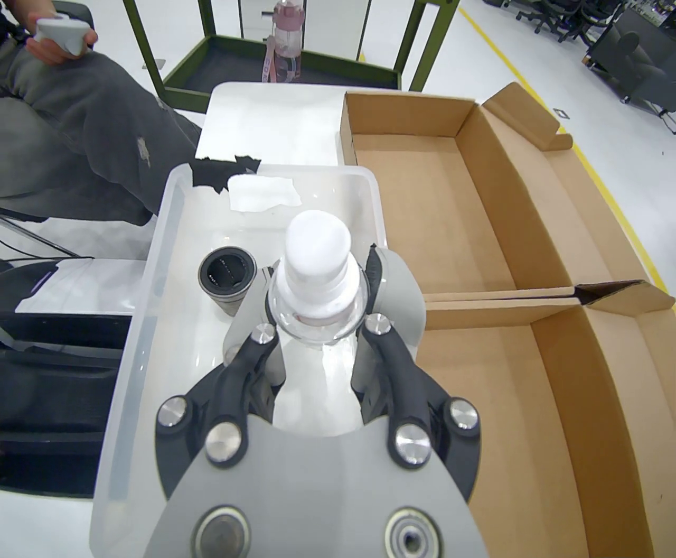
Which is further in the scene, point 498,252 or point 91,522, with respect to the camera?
point 498,252

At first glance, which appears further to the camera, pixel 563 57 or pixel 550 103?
pixel 563 57

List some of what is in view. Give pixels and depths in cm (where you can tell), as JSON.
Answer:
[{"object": "dark bearing", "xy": [227, 271], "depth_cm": 26.1}, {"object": "white plug", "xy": [318, 248]}]

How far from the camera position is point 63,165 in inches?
16.80

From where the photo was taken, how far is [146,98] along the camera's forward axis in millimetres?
396

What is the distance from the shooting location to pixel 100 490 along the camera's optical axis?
13.1 centimetres

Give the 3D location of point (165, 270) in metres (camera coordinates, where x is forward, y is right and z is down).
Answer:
(0.212, -0.139, 0.002)

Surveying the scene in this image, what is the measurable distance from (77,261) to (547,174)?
0.94 metres

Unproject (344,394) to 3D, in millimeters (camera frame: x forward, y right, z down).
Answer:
(255, 15, 129)

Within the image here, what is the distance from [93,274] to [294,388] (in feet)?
1.78

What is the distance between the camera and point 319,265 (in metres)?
0.07

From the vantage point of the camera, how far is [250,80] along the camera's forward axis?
0.77 m

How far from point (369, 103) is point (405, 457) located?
432 mm

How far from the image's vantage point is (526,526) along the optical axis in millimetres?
208

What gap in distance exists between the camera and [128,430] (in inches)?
6.15

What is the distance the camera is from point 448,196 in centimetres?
37.3

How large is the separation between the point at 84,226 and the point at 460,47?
2819 mm

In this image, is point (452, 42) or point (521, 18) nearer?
point (452, 42)
